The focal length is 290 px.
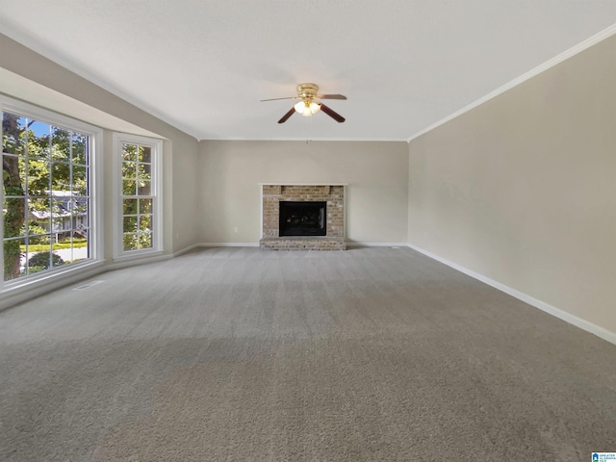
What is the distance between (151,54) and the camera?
9.03 feet

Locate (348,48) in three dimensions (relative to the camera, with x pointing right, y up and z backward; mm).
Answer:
(368, 1643, -2629)

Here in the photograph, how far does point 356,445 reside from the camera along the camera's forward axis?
1.36m

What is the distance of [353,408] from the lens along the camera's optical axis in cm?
160

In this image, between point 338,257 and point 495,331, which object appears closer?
point 495,331

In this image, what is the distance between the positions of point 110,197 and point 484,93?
562 centimetres

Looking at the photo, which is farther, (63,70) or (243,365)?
(63,70)

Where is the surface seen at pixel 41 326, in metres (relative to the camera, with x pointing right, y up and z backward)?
(-2.36, -0.85, -2.59)

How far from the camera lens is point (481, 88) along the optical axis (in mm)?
3582

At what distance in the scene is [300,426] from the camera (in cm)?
147

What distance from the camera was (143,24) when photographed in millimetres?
2289

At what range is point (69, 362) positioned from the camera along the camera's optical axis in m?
2.03

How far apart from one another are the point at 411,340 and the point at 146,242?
4757mm

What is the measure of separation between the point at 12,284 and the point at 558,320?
5.64 meters

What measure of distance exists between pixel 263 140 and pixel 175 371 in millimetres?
5591

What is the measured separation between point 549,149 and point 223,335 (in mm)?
3627

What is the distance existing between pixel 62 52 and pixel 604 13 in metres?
4.55

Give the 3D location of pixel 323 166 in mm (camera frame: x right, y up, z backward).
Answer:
(368, 1506, -6766)

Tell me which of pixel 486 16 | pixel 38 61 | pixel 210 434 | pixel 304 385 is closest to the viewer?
pixel 210 434

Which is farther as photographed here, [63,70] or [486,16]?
[63,70]

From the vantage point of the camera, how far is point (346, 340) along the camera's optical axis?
2365 mm

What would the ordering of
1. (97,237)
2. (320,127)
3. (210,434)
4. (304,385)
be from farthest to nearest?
(320,127), (97,237), (304,385), (210,434)

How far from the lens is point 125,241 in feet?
16.1
